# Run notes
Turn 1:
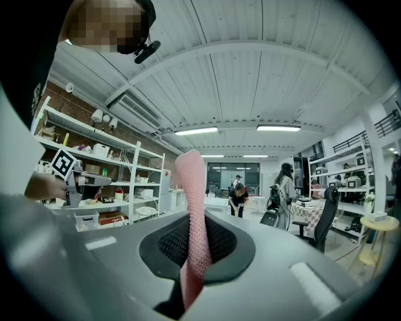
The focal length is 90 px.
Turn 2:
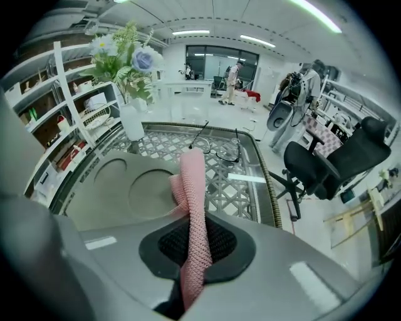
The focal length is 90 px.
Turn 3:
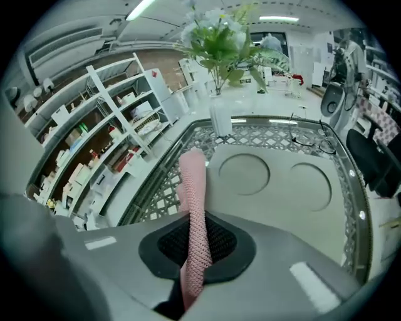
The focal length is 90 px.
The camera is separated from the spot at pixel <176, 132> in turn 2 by 1.1 ft.
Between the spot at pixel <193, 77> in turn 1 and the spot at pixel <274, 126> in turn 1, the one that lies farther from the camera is the spot at pixel <274, 126> in turn 1.
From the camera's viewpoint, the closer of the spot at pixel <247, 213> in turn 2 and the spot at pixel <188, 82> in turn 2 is the spot at pixel <247, 213> in turn 2.
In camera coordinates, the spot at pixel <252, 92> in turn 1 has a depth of 4.8 ft.
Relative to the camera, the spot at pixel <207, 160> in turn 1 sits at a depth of 18.7 ft.
